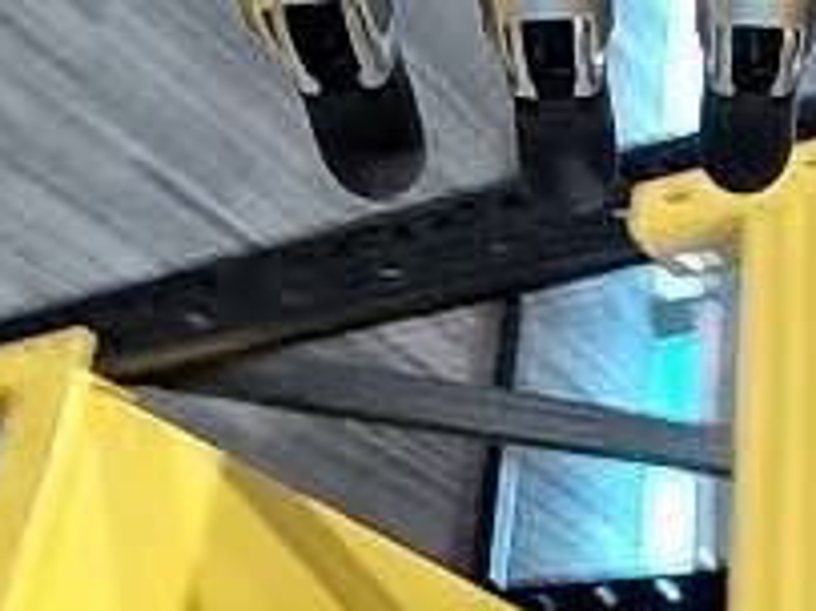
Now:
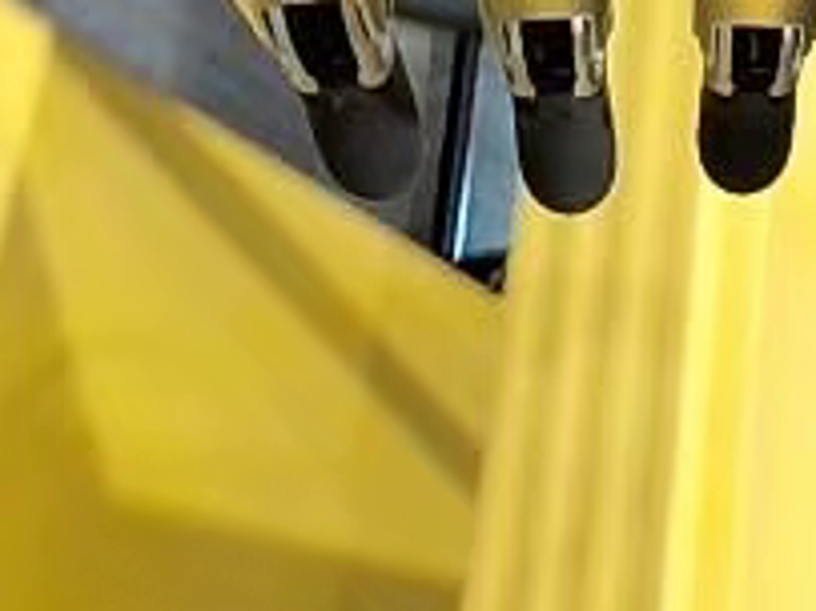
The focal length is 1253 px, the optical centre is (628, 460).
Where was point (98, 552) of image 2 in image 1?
out of view
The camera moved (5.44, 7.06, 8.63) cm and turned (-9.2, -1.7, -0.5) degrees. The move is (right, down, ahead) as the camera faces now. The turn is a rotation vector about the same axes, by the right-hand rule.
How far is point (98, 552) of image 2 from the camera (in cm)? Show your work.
In image 1: out of view, so can't triangulate
Depth ≈ 49.5 cm
